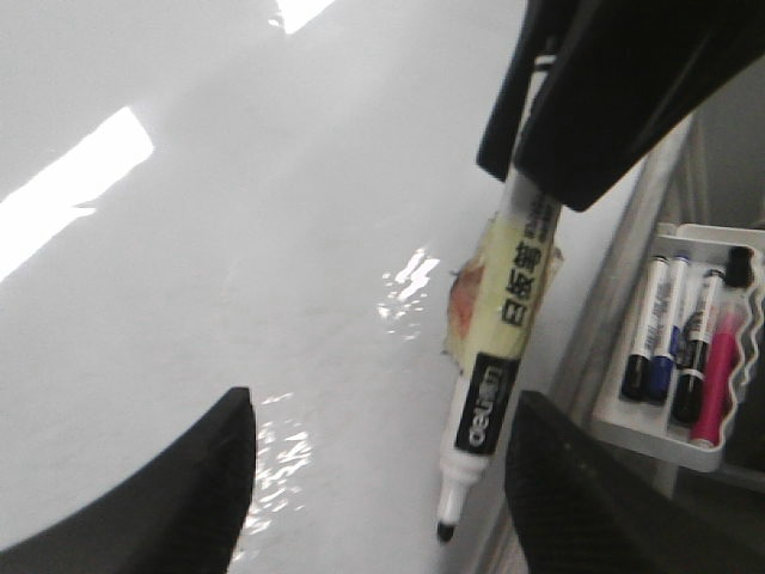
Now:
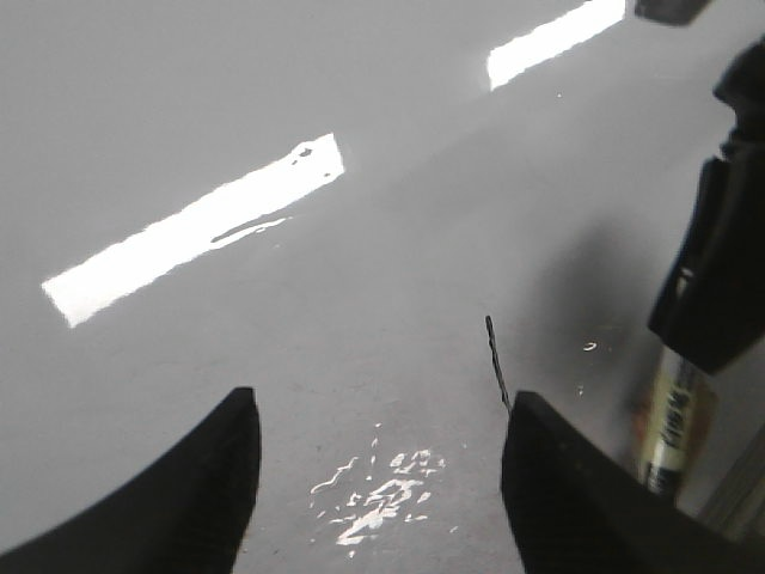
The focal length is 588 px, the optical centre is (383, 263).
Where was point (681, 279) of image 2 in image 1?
moved
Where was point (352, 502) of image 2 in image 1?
out of view
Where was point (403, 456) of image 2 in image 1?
hidden
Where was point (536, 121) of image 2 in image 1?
[256, 59]
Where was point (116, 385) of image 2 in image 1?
out of view
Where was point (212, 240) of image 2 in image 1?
out of view
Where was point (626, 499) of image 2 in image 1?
on the gripper
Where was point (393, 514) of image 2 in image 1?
out of view
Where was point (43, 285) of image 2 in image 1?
out of view
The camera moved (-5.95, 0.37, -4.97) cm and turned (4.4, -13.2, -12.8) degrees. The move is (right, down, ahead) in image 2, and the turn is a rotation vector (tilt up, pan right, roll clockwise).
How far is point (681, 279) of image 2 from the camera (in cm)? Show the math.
Same point in image 1: it moved, so can't triangulate
Depth ≈ 22.7 cm
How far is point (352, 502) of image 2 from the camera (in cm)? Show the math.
Same point in image 1: out of view, so can't triangulate
Depth ≈ 22.2 cm
